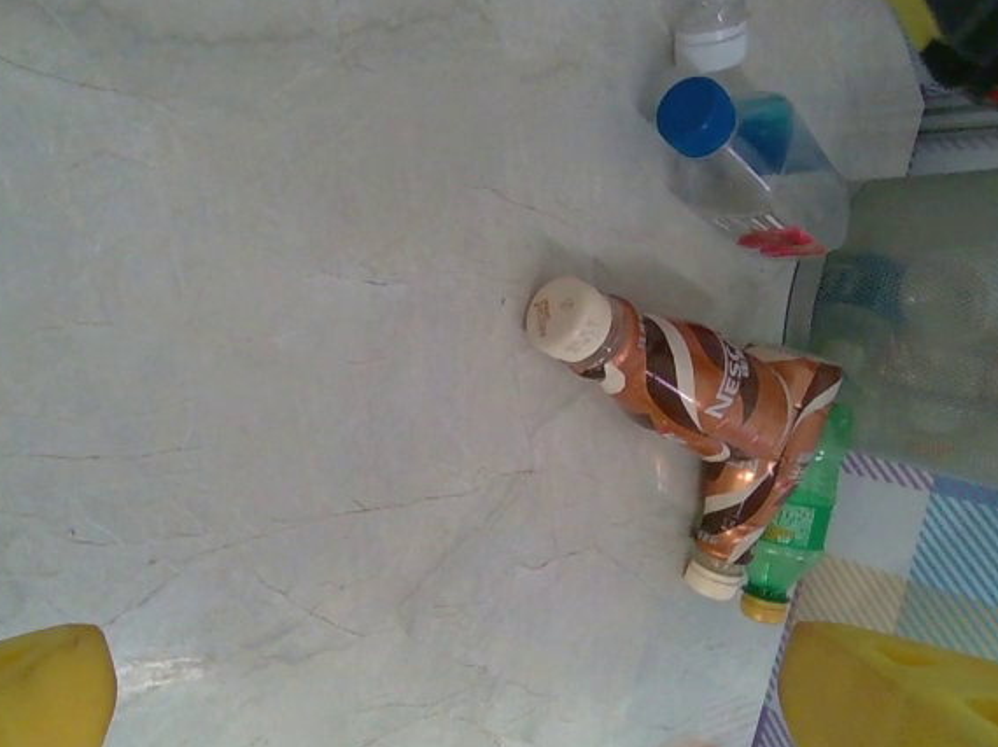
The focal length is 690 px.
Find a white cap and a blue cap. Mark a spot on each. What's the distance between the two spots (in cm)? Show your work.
White cap: pixel (568, 319), depth ≈ 27.0 cm
Blue cap: pixel (697, 118), depth ≈ 29.5 cm
Offset across the image ≈ 10.9 cm
Depth offset = 29.5 - 27.0 = 2.5 cm
Total distance = sqrt(offset across the image^2 + depth offset^2) = sqrt(10.9^2 + 2.5^2) = 11.2 cm
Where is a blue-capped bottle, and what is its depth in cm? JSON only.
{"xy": [752, 170], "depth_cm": 31.7}
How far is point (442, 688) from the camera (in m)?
0.297
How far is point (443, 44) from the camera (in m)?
0.232
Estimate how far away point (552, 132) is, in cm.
27.9
